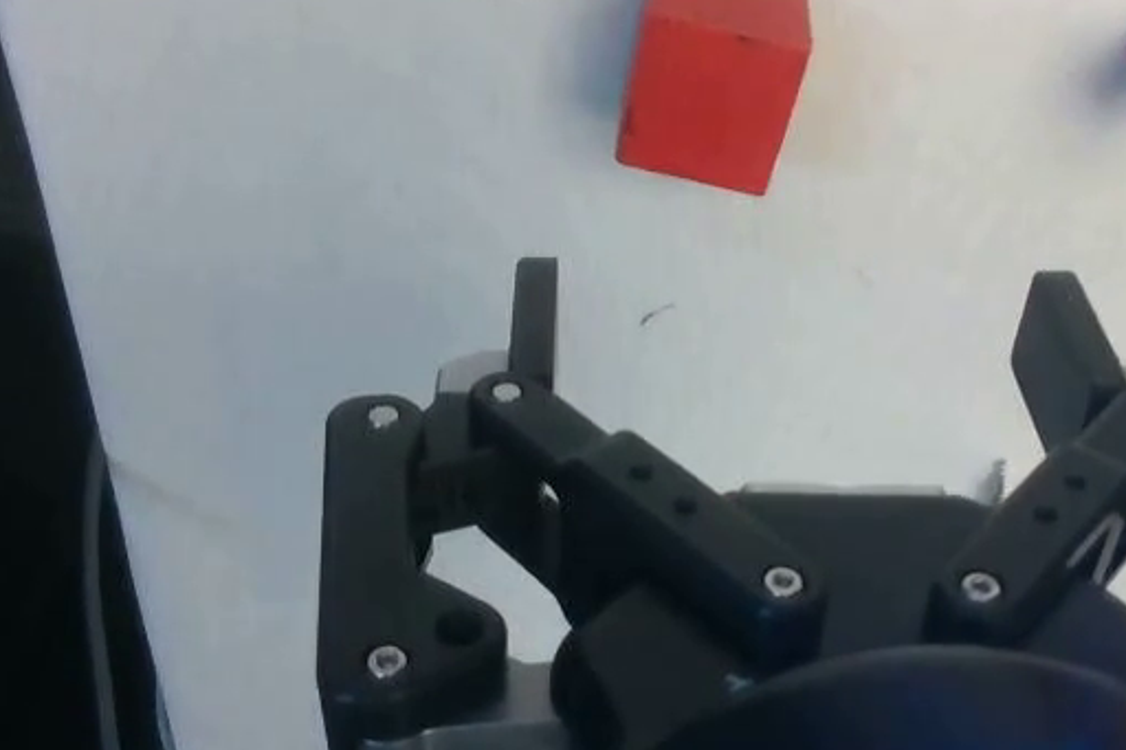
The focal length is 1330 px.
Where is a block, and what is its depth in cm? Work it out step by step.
Pixel: (726, 31)
Edge pixels: (637, 51), (799, 88)
Size in pixels = sqrt((799 - 637)**2 + (88 - 51)**2) = 166 px
True size ~ 4.8 cm
Depth = focal length * true size / size in pixels = 1330 * 4.8 / 166 = 38.5 cm
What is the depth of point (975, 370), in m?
0.518
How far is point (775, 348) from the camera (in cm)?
51.8
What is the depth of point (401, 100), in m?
0.459
